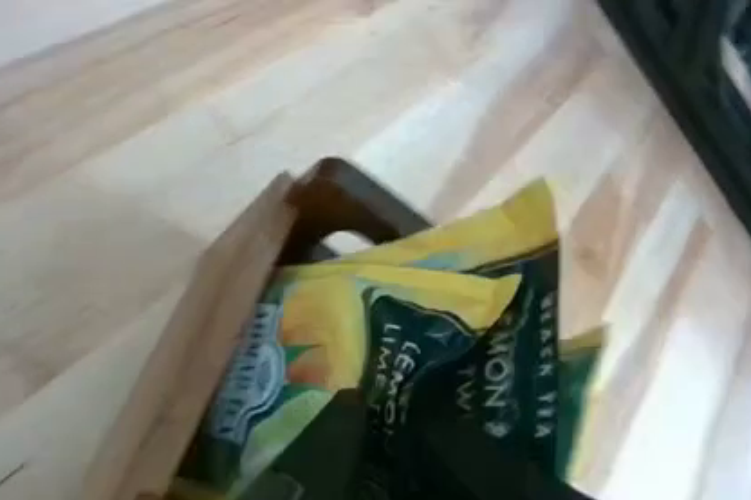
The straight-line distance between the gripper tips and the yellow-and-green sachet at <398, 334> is 1.6cm.
